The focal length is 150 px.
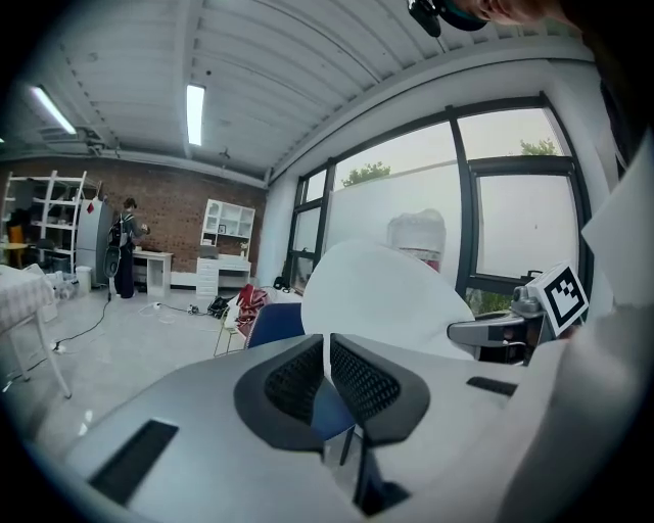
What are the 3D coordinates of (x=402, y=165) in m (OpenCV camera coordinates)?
(0.802, -0.988, 1.408)

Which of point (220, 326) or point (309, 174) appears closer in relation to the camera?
point (220, 326)

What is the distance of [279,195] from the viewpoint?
3.00 m

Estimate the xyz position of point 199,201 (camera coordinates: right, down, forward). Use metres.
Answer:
(-2.702, -1.220, 2.655)

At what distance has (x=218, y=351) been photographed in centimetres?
125.0

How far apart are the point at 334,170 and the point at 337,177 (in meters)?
0.16

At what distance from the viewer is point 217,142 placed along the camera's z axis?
83.01 inches

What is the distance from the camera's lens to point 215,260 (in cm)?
254.8

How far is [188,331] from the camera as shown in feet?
4.61

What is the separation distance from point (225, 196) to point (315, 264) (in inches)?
106.33

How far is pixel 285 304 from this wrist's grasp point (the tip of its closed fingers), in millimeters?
712

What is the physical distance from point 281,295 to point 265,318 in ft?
6.12

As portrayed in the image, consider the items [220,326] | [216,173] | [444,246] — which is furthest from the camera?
[216,173]

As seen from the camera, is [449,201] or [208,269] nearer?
[449,201]

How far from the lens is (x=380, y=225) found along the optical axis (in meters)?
1.58

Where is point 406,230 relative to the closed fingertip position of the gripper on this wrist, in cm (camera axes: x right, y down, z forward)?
(36.3, -18.7, 56.1)

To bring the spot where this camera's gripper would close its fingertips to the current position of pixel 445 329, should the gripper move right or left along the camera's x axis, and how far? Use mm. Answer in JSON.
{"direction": "right", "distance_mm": 167}

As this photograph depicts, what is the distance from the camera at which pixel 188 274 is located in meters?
2.67

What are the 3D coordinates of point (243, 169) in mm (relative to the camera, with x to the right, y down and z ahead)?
(-2003, -2178, 3186)

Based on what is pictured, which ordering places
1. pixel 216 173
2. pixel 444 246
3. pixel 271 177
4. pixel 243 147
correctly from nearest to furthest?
1. pixel 444 246
2. pixel 243 147
3. pixel 216 173
4. pixel 271 177

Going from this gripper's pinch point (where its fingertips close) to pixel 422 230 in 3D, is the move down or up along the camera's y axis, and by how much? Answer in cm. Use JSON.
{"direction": "up", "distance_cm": 18.2}

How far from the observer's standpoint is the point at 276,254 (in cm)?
283.7

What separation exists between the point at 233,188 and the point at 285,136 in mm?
1803

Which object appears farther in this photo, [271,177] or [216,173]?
[271,177]

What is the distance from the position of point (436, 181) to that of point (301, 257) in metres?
2.31

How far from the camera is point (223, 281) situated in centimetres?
312.5

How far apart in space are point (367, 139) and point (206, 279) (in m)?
3.48
